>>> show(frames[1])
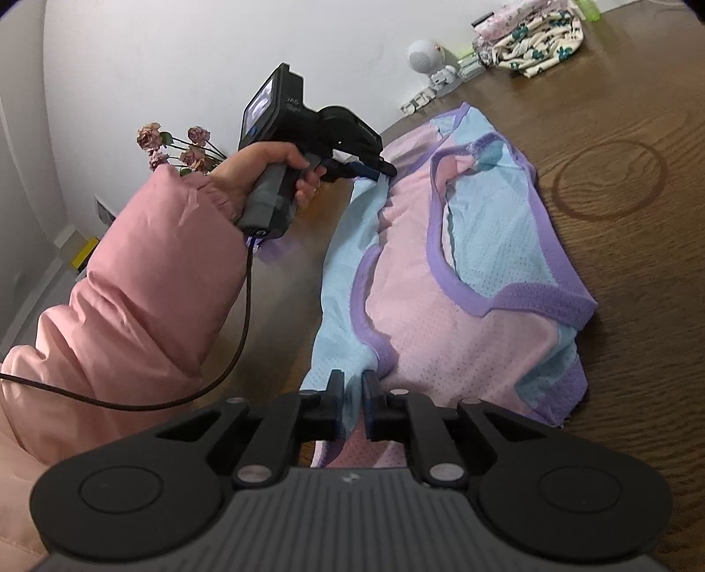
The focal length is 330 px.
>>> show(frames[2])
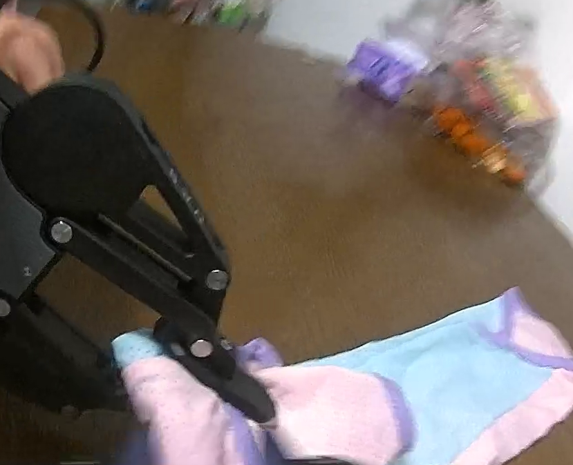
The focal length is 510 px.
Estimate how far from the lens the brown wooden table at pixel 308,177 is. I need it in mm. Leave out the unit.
496

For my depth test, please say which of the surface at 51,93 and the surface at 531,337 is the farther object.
surface at 531,337

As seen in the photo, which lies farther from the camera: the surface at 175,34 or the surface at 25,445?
surface at 175,34

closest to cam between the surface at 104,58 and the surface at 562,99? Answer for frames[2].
surface at 104,58

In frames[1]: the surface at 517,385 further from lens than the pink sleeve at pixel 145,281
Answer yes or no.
no

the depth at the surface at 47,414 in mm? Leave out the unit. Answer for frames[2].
204

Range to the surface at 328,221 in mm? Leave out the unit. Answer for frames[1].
530

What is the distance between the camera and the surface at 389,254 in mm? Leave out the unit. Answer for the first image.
256

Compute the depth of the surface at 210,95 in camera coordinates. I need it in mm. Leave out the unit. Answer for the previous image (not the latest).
867

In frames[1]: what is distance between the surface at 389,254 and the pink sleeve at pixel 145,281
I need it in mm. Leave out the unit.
196

